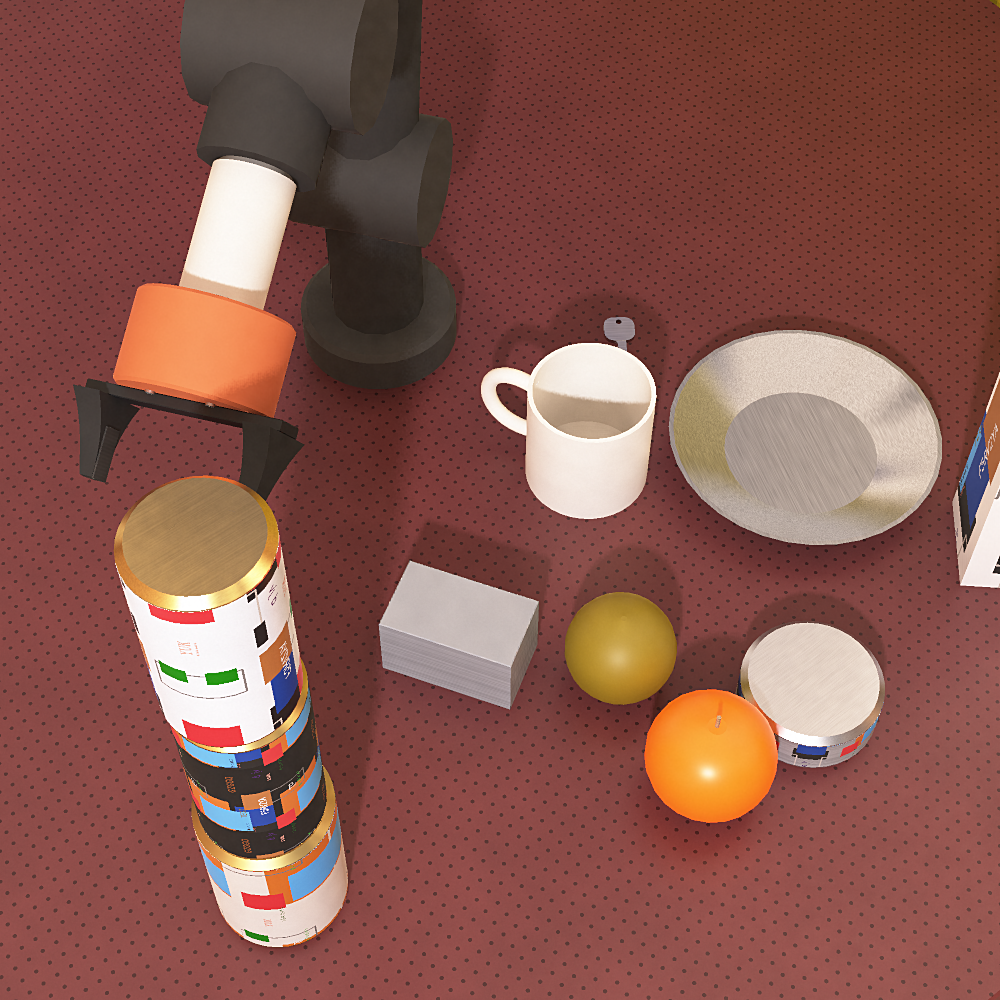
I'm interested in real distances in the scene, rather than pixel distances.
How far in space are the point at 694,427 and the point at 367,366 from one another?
0.729 ft

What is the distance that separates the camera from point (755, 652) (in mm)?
1047

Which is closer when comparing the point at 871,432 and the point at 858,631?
the point at 858,631

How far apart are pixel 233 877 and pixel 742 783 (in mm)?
282

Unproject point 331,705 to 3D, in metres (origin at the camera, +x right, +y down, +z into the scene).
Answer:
(-0.102, 0.124, 1.065)

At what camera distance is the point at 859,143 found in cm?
135.2

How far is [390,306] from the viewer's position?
1172 mm

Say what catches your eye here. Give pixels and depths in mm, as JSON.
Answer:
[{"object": "key", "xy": [619, 331], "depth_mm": 1236}, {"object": "mug", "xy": [587, 409], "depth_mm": 1177}]

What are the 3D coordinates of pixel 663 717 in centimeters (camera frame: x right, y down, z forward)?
(9.2, 12.3, 99.7)

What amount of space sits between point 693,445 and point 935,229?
0.945ft

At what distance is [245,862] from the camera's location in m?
0.889

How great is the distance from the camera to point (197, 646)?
28.07 inches

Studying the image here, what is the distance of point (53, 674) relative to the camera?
3.532ft

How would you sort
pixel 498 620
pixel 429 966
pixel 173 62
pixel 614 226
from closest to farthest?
1. pixel 429 966
2. pixel 498 620
3. pixel 614 226
4. pixel 173 62

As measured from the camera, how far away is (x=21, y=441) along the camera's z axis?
3.874 ft

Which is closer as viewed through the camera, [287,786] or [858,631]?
[287,786]

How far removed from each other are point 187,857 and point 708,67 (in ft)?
2.485

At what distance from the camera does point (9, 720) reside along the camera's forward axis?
1058 mm
